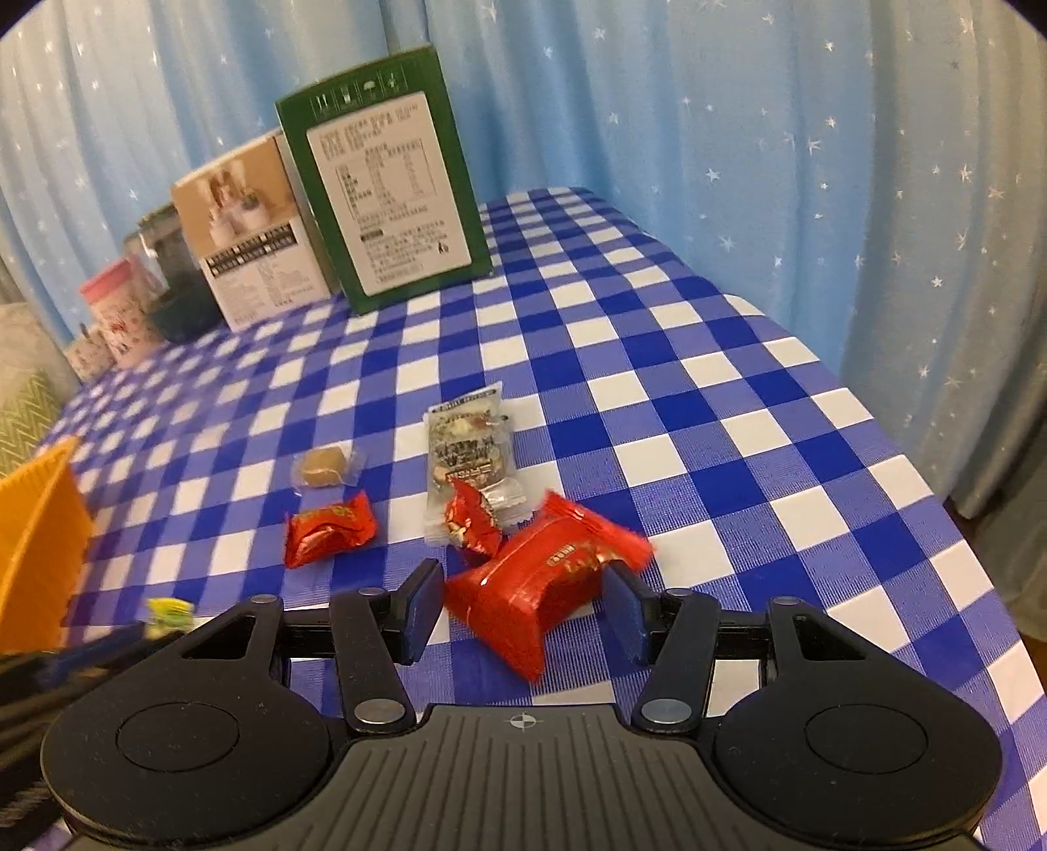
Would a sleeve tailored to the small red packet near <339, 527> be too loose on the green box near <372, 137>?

no

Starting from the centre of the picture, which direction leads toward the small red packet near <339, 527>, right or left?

left

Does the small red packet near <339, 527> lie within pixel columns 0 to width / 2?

yes

